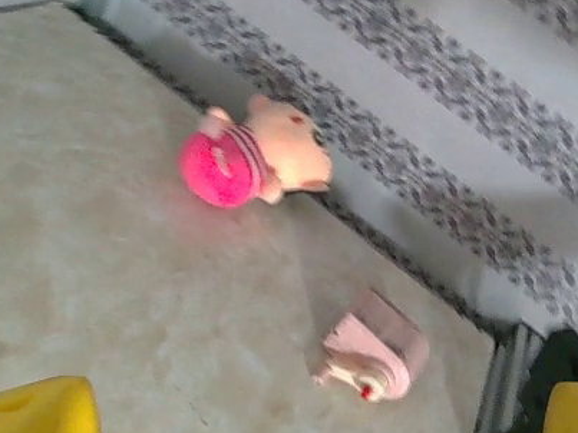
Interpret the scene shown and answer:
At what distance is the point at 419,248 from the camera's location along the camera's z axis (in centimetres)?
74.4

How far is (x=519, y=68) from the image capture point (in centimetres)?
59.5

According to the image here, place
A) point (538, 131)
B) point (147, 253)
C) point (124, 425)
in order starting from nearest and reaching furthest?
point (124, 425) → point (147, 253) → point (538, 131)

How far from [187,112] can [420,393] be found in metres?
0.43

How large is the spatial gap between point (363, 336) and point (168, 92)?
0.41m

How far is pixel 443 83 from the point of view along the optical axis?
0.64 metres

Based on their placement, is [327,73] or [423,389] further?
[327,73]

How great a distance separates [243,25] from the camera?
728 mm

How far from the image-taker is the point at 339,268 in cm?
63.1

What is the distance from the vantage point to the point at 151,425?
416 millimetres

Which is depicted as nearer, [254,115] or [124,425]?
[124,425]

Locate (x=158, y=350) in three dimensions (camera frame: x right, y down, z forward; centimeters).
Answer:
(-10.4, 10.7, 46.1)

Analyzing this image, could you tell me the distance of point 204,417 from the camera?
43.8 centimetres

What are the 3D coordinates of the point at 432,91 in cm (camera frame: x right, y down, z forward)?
(16.8, -14.7, 65.1)

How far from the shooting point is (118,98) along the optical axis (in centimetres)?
66.4

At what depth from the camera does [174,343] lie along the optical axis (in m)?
0.47

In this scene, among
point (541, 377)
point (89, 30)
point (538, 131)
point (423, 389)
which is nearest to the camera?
point (541, 377)

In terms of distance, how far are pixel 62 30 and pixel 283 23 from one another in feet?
0.90

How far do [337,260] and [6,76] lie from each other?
1.335ft

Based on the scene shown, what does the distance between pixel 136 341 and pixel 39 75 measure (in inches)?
13.53

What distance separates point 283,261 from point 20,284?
9.96 inches

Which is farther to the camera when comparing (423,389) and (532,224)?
(532,224)

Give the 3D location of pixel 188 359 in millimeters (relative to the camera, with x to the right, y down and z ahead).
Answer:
(-81, 116, 468)
